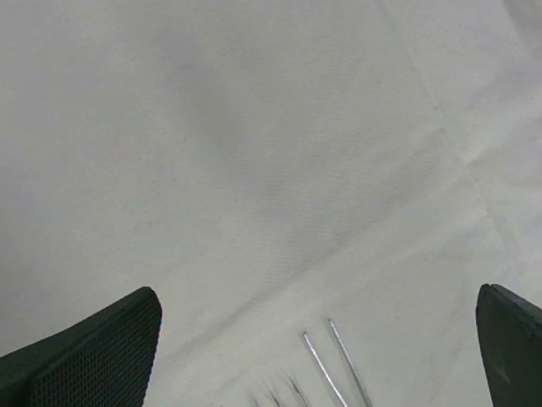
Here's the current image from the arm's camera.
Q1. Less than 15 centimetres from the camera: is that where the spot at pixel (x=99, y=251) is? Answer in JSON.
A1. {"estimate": false}

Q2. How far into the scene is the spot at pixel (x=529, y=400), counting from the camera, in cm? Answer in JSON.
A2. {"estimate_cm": 10.5}

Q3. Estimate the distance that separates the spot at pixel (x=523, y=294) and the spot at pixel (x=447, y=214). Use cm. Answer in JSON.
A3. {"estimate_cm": 8.1}

